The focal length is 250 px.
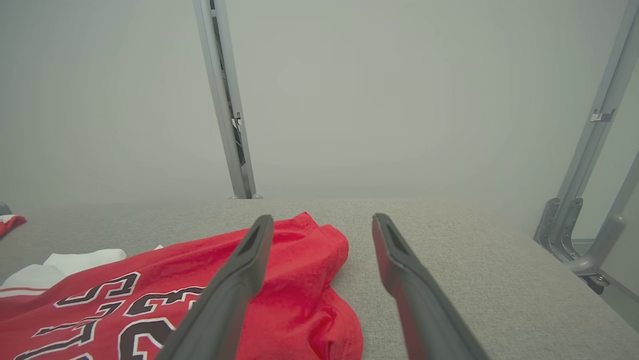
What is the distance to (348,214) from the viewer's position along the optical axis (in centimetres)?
42.3

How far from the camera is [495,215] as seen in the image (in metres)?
0.438

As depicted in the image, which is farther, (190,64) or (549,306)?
(190,64)

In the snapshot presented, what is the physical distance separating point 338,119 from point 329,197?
9.84 inches

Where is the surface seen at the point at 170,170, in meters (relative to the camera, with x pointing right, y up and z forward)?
(-0.481, 0.096, 0.794)

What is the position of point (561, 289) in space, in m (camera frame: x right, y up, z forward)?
(0.277, -0.102, 0.269)

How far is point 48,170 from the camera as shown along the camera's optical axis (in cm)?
81.5

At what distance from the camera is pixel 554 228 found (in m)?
0.791

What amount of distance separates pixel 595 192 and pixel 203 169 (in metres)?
1.231

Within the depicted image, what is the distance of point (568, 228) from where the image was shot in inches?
30.90

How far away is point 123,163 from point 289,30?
66.4 cm

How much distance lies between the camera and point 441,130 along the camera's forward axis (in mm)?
693

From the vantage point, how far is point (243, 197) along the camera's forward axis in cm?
83.8

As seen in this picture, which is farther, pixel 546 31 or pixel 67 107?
pixel 67 107

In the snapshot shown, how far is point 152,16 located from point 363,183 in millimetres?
724

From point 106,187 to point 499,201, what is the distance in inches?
51.61

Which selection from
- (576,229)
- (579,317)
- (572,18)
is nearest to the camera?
(579,317)

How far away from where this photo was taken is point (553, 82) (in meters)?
0.615

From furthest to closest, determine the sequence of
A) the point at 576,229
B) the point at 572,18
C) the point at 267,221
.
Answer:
the point at 576,229
the point at 572,18
the point at 267,221

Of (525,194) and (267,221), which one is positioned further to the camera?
(525,194)

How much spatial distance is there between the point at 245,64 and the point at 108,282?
615mm

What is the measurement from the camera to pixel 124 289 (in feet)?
0.760

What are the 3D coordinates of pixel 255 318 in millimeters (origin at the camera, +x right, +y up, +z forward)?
(-49, -92, 190)
